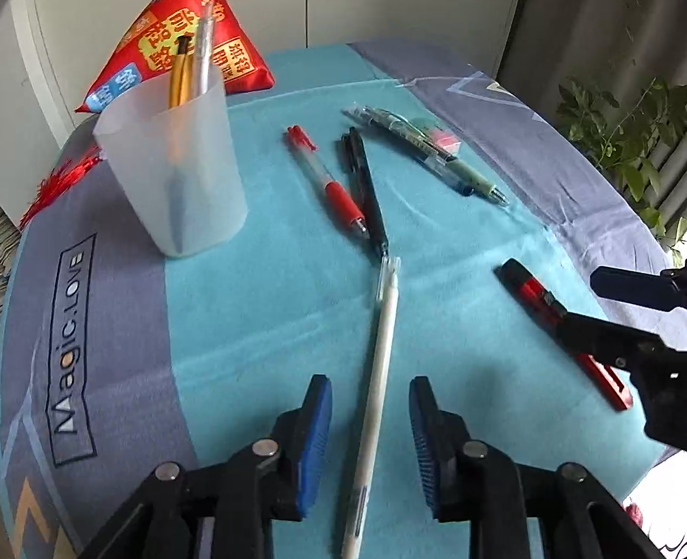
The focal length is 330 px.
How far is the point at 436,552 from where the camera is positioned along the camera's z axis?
102mm

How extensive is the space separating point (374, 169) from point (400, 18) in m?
0.598

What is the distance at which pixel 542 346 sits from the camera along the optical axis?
15.6 centimetres

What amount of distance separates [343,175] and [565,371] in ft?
0.630

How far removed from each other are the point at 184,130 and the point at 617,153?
0.706 m

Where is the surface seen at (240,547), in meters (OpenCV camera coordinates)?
(-0.020, 0.046, 0.042)

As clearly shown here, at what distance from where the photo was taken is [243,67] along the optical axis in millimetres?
282

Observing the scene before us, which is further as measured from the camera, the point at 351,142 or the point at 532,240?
the point at 351,142

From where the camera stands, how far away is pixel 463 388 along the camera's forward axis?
0.145 m

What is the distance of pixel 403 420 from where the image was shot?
0.137 m

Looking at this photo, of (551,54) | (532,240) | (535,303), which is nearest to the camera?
(535,303)

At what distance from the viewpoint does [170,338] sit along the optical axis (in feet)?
0.518

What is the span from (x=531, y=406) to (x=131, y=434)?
20.4 centimetres

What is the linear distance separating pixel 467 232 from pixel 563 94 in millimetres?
565

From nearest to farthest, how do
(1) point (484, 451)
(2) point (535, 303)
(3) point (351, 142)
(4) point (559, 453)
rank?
(1) point (484, 451), (4) point (559, 453), (2) point (535, 303), (3) point (351, 142)

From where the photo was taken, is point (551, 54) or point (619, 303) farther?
point (551, 54)

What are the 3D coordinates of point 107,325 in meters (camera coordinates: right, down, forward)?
(-0.144, 0.024, 0.161)

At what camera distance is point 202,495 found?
60mm

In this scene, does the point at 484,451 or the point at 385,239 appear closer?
the point at 484,451

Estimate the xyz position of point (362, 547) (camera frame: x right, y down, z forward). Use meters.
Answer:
(0.005, 0.112, 0.105)

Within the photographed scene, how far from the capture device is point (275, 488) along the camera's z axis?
6.7 cm

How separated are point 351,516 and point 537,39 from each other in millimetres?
1015

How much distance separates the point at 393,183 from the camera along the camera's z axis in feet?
0.739
